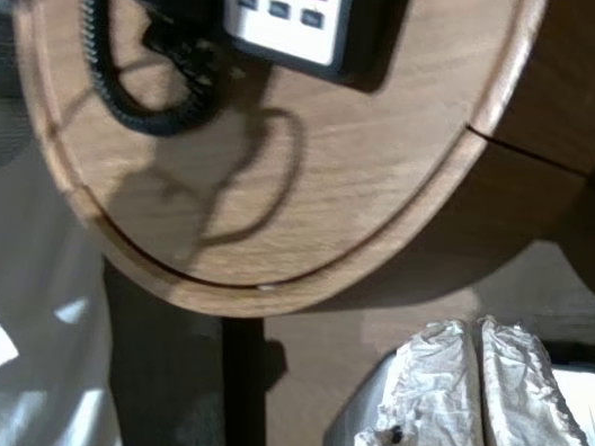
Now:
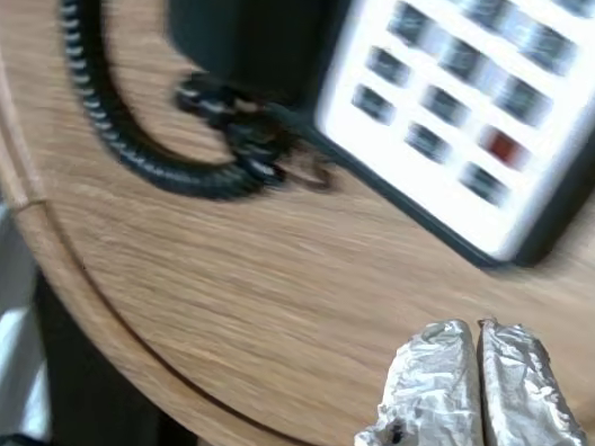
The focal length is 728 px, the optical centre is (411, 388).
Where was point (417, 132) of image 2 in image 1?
[272, 4]
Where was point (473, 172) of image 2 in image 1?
[305, 13]
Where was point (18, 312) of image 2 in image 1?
[98, 392]
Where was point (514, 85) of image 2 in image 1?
out of view
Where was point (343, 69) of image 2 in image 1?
out of view
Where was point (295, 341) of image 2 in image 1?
[247, 211]
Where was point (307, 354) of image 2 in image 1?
[255, 216]
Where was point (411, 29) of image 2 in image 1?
out of view
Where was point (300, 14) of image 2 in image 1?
out of view
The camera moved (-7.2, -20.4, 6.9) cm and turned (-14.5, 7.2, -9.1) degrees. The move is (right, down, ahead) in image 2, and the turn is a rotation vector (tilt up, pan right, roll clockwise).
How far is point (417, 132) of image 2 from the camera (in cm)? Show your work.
In image 1: (272, 4)
Lens distortion: small
Without the rotation = (272, 4) rotated by (14.5, -7.2, 9.1) degrees = (231, -324)
Disparity in y = -324 − 132 = -456 px
Pixels from centre = -324 − 388 = -712 px
Depth = (focal length × move down − pixels from centre × move ahead) / disparity = (728 × (-20.4) − (-712) × 6.9) / (-456) = (-14851.2 − (-4912.8)) / (-456) = -9938.4 / (-456) = 21.8 cm
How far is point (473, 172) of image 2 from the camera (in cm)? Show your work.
In image 1: (305, 13)
Lens distortion: small
Without the rotation = (305, 13) rotated by (14.5, -7.2, 9.1) degrees = (270, -300)
Disparity in y = -300 − 172 = -472 px
Pixels from centre = -300 − 388 = -688 px
Depth = (focal length × move down − pixels from centre × move ahead) / disparity = (728 × (-20.4) − (-688) × 6.9) / (-472) = (-14851.2 − (-4747.2)) / (-472) = -10104 / (-472) = 21.4 cm
